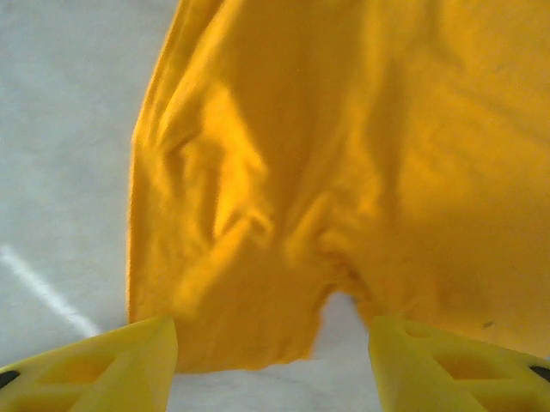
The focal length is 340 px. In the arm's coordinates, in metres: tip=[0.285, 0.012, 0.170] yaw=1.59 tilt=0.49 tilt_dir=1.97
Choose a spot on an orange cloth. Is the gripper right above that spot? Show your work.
Orange cloth: at (289, 106)
Going straight down, the gripper lands at: (170, 205)
Offset right in the picture ≈ 0.086 m
Offset up in the picture ≈ 0.062 m
Picture right, in the arm's axes = (cos(yaw), sin(yaw)) = (cos(1.59), sin(1.59)) = (-0.019, 1.000)
Picture up, in the arm's axes = (-sin(yaw), cos(yaw)) = (-1.000, -0.019)
Move = offset right × picture right + offset up × picture up = 0.086 × (-0.019, 1.000) + 0.062 × (-1.000, -0.019) = (-0.064, 0.085) m
New position = tip + move = (0.285, 0.012) + (-0.064, 0.085) = (0.221, 0.097) m
Length of the move = √((-0.064)² + 0.085²) = 0.106 m
Lined up (within 0.02 m)? 0.106 ≥ 0.02, so no
